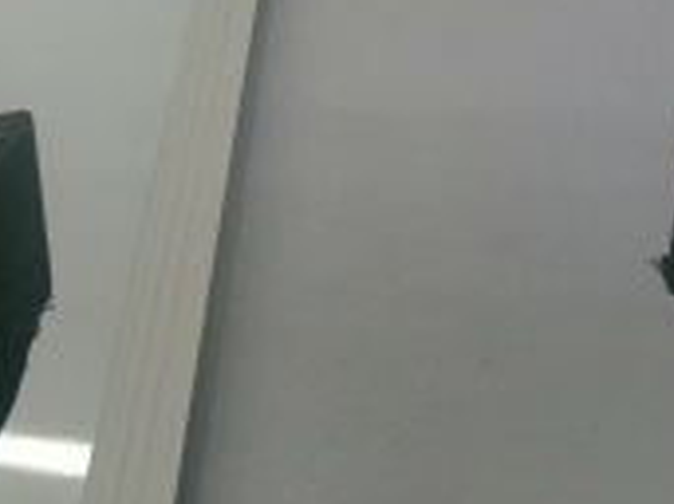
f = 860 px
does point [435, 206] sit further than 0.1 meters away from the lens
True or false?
True
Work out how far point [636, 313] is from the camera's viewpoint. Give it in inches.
~6.4 inches
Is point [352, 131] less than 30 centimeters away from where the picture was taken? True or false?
True
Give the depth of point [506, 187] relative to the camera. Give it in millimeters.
~177 millimeters
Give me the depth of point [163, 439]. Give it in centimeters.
~14.4 centimeters
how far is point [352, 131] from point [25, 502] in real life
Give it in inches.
~3.9 inches
